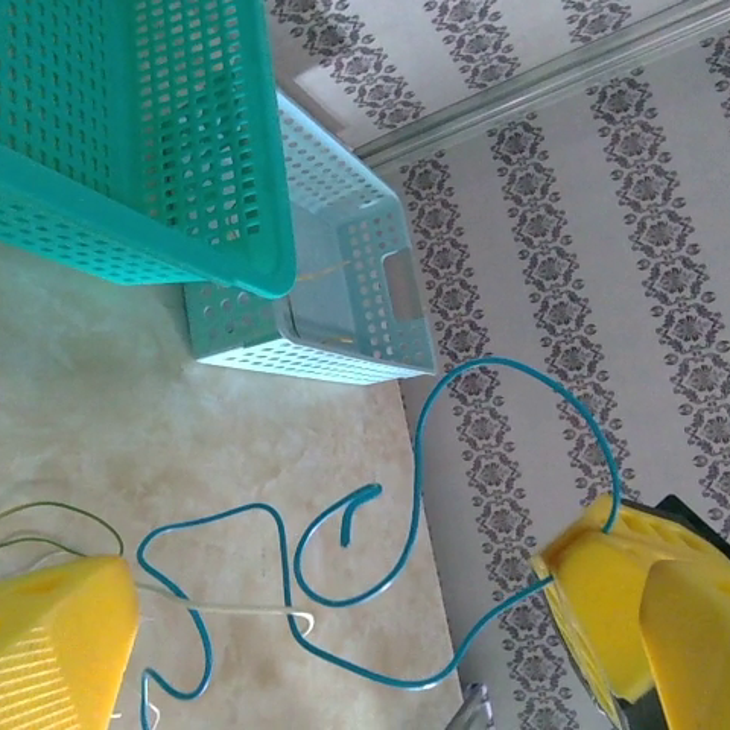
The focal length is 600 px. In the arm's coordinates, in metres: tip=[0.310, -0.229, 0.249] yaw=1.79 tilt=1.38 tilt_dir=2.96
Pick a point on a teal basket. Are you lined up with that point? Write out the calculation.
Teal basket: at (98, 136)
Where the gripper would land if lowered straight down: left of the image
Offset right in the image ≈ 0.016 m
Offset up in the image ≈ 0.322 m
Image right, in the arm's axes = (cos(yaw), sin(yaw)) = (cos(1.79), sin(1.79)) = (-0.217, 0.976)
Image up, in the arm's axes = (-sin(yaw), cos(yaw)) = (-0.976, -0.217)
Move = offset right × image right + offset up × image up = 0.016 × (-0.217, 0.976) + 0.322 × (-0.976, -0.217) = (-0.318, -0.054) m
Target = tip + move = (0.310, -0.229) + (-0.318, -0.054) = (-0.008, -0.283) m
Length of the move = √((-0.318)² + (-0.054)²) = 0.323 m
Lined up (within 0.02 m)? 0.323 ≥ 0.02, so no
